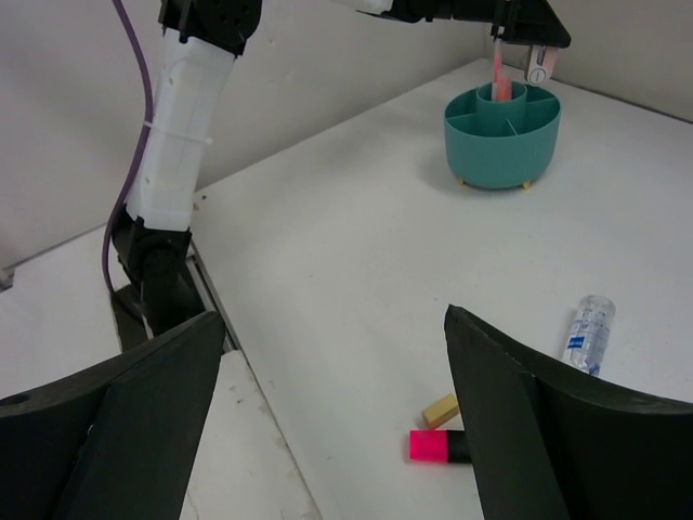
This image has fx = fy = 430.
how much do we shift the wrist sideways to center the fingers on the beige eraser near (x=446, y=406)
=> right by 9.2 cm
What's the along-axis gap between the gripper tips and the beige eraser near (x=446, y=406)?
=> approx. 6.4 cm
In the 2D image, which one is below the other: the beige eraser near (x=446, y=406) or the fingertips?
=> the beige eraser near (x=446, y=406)
